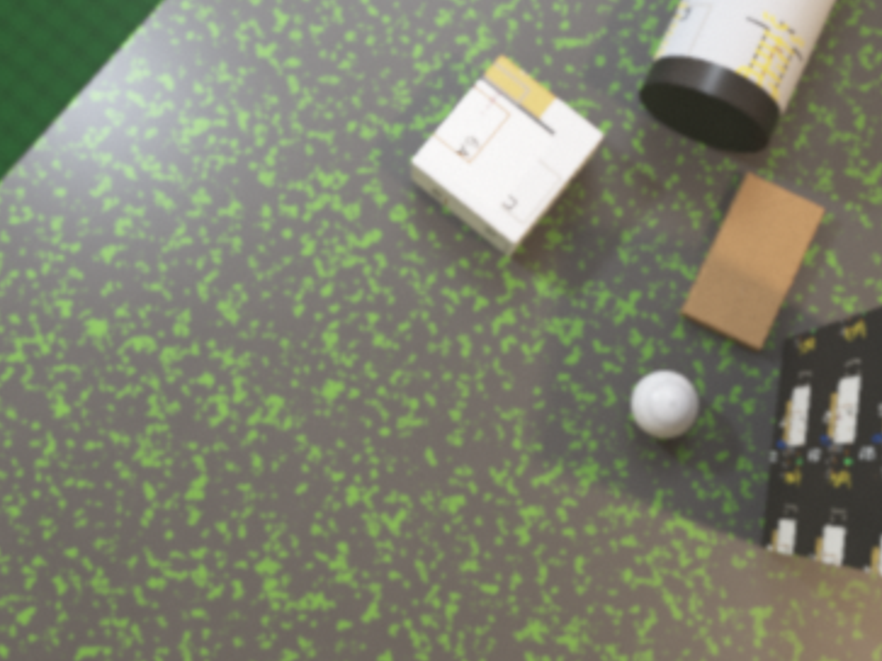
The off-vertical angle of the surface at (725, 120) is 0°.
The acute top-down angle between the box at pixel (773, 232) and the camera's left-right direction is 64°.
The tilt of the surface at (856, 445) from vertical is 0°.
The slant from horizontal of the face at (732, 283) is 0°.
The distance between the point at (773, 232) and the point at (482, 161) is 15.2 centimetres.
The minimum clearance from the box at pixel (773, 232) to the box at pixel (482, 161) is 7.4 centimetres.
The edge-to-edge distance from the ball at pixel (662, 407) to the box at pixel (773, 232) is 3.1 centimetres.
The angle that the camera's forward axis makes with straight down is 7°.
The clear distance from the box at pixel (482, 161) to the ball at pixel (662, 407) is 8.9 centimetres.
